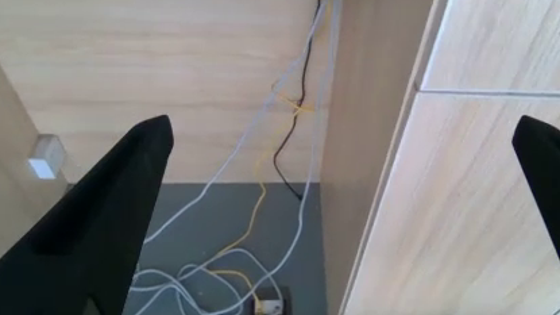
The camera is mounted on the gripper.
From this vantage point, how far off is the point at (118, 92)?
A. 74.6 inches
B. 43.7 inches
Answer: B.
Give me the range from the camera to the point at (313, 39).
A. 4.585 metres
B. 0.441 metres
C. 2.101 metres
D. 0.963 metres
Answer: D.
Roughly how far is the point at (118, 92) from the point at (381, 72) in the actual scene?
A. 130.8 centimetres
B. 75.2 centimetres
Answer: B.
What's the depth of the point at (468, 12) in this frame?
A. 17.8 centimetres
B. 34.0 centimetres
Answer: B.
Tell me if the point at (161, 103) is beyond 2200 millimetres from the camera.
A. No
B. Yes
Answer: A.
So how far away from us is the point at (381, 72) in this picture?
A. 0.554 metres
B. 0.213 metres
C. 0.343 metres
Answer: A.
